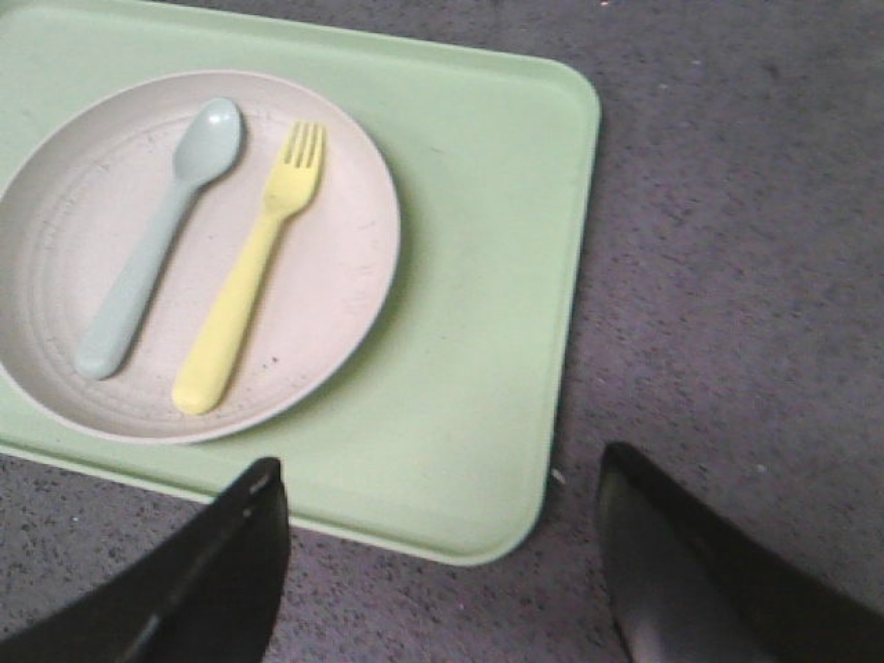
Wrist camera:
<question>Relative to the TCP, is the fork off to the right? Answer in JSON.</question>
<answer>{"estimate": false}</answer>
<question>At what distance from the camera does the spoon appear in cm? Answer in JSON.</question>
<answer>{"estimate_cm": 34.0}</answer>
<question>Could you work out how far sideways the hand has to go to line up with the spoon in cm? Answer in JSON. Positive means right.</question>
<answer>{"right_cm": -14.6}</answer>
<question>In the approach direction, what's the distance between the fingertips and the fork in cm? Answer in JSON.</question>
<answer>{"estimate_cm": 21.3}</answer>
